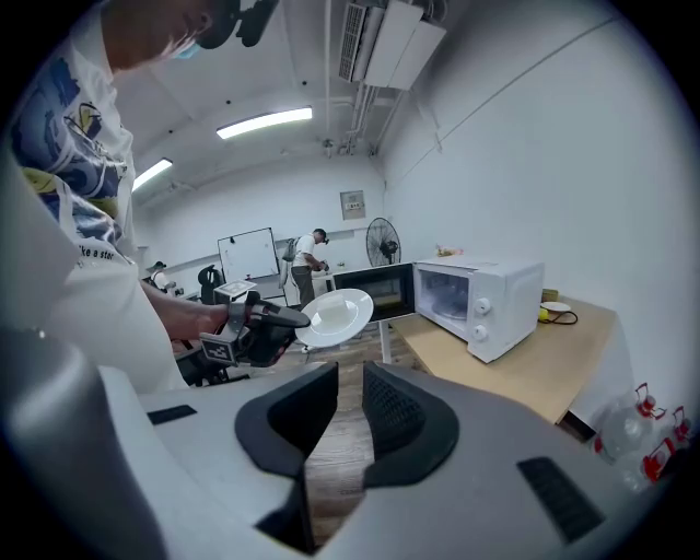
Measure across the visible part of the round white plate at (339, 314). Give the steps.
Actual size ≈ 15.3 cm
Edge pixels: (297, 334), (372, 301)
Size in pixels = sqrt((372 - 297)^2 + (334 - 301)^2) = 82 px
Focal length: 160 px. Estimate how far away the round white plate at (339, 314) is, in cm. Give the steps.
Depth = focal length * actual size / size in pixels = 160 * 15.3 / 82 = 29.9 cm
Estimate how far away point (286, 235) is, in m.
2.967
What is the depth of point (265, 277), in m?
2.957
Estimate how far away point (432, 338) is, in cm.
51.6
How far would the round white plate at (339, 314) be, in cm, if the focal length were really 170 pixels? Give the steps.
Depth = focal length * actual size / size in pixels = 170 * 15.3 / 82 = 31.7 cm
